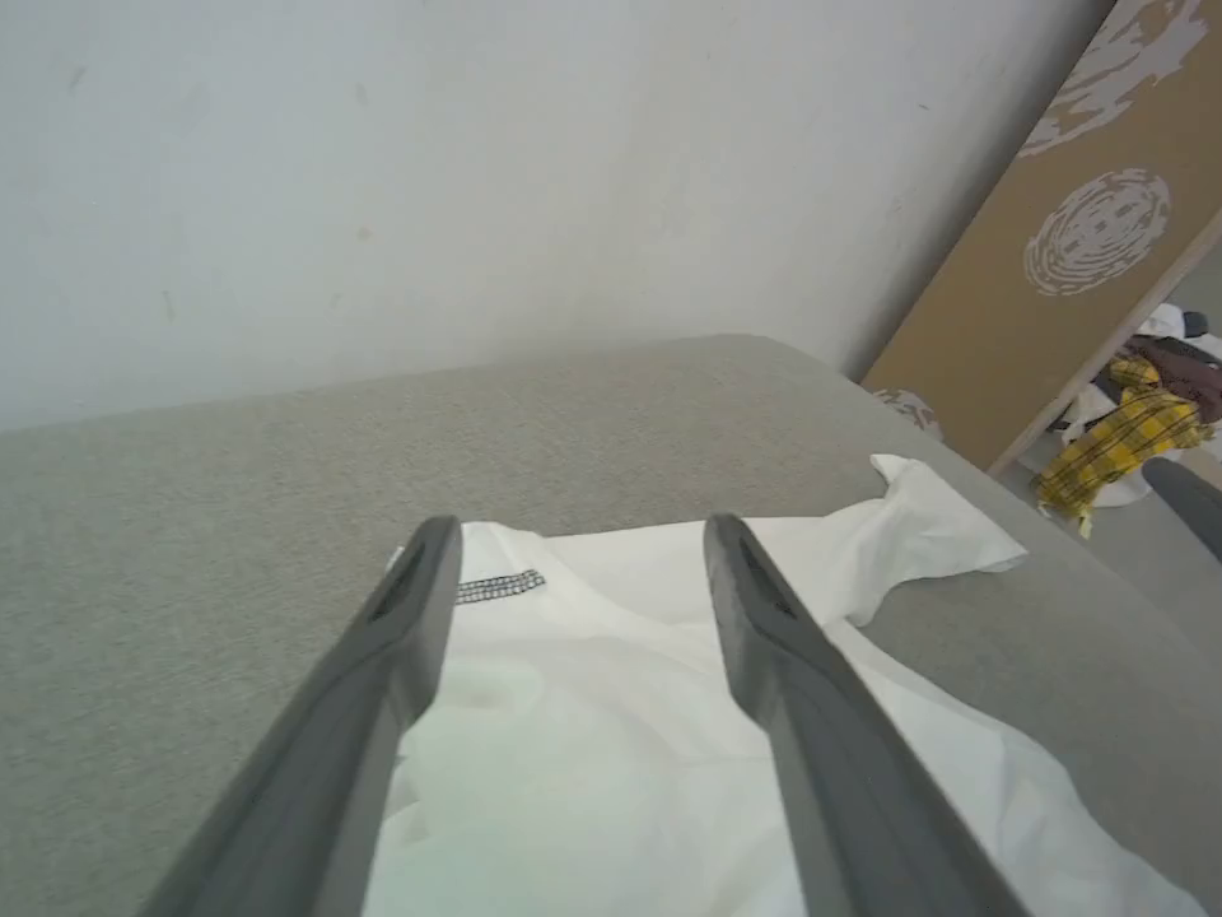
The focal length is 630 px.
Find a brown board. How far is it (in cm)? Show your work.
Position in the image: (1067, 255)
Edges: (1041, 120), (1192, 245)
Apparent size = √((1192 − 1041)² + (245 − 120)²) = 196 px
Physical size ≈ 21.9 cm
Distance from the camera = focal length × physical size / apparent size = 630 × 21.9 / 196 = 70.4 cm
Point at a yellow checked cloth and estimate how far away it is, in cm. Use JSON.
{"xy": [1118, 440], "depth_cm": 102.3}
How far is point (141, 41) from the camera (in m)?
0.300
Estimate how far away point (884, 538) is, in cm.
34.8
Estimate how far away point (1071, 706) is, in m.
0.330
